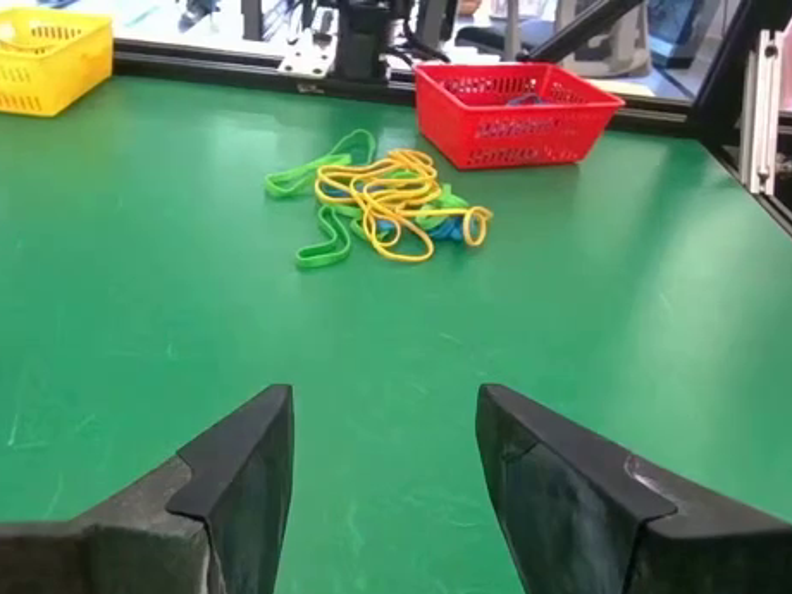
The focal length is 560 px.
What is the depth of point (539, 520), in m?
0.08
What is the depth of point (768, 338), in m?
0.32
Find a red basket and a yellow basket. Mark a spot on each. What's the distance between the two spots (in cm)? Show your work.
Red basket: pixel (491, 135), depth ≈ 44.3 cm
Yellow basket: pixel (21, 61), depth ≈ 44.6 cm
Offset in the image plane ≈ 38.3 cm
Depth offset = 44.6 - 44.3 = 0.3 cm
Distance = √(offset in the image plane² + depth offset²) = √(38.3² + 0.3²) = 38.3 cm
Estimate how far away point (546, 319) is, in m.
0.32
